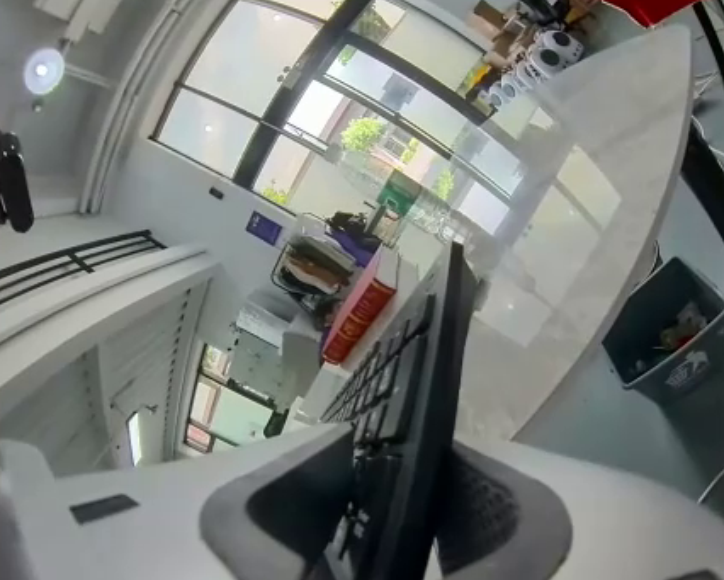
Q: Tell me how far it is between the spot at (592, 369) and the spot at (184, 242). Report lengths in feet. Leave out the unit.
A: 13.8
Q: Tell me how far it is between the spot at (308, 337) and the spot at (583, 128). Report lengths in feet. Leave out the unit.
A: 10.5
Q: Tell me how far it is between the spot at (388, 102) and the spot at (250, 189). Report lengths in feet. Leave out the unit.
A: 7.1
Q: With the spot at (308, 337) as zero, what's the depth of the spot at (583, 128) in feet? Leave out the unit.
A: -9.8
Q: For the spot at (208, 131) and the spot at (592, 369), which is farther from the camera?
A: spot at (208, 131)
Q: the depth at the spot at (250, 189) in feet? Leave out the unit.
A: 10.7
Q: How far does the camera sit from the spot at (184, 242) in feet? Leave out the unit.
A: 10.8
